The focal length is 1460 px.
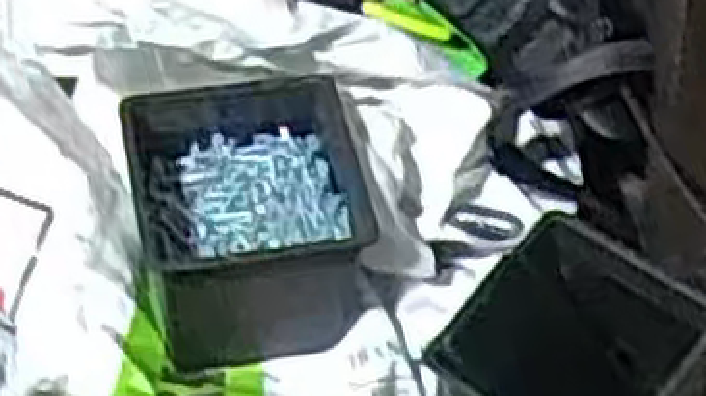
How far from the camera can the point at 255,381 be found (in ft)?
2.898

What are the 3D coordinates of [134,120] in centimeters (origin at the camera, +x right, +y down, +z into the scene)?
(-12.8, -4.5, 86.0)

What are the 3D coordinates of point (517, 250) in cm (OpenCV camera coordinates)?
(9.9, 3.1, 87.6)

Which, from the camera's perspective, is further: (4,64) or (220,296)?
(4,64)

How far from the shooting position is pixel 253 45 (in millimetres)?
856

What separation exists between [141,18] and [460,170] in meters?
0.214

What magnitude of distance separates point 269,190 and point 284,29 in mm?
95

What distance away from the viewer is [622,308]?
33.49 inches

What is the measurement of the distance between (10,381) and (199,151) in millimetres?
174

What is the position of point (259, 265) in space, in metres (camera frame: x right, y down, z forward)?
(-0.053, 0.038, 0.828)

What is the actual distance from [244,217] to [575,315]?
20.2 cm

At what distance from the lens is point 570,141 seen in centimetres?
91.9

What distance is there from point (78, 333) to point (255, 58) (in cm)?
19.3

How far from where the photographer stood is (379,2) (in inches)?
34.16

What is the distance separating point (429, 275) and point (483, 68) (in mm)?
131

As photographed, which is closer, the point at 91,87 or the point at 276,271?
the point at 276,271

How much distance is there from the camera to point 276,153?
34.57 inches

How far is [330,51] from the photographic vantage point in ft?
2.840

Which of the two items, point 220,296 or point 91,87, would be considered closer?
point 220,296

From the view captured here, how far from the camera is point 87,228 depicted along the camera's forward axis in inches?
35.56

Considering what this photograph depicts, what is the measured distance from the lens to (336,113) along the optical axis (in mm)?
887
